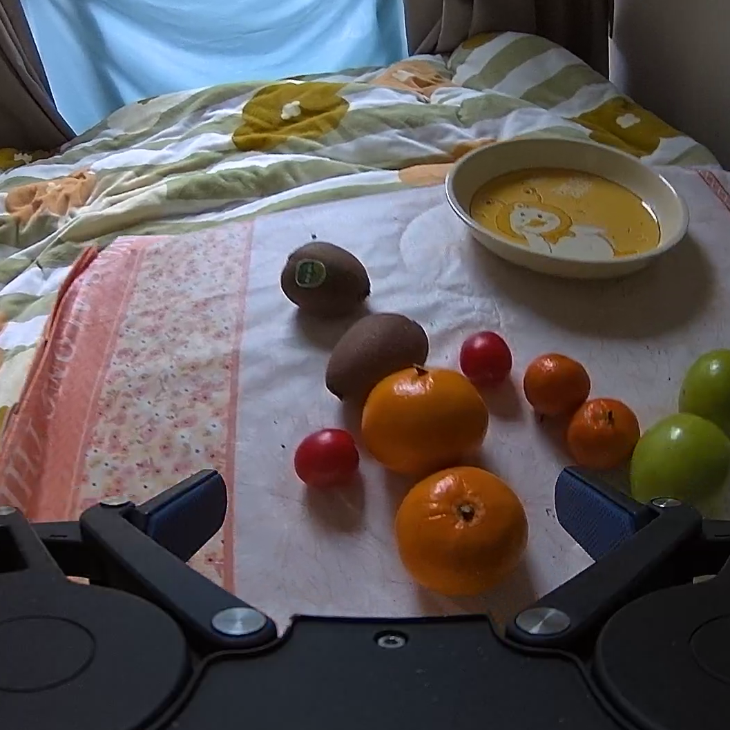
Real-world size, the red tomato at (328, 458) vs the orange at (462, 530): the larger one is the orange.
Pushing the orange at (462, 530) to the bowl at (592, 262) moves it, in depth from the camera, farther
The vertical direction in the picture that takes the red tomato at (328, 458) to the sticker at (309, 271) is up.
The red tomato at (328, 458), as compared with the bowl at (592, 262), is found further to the left in the image.
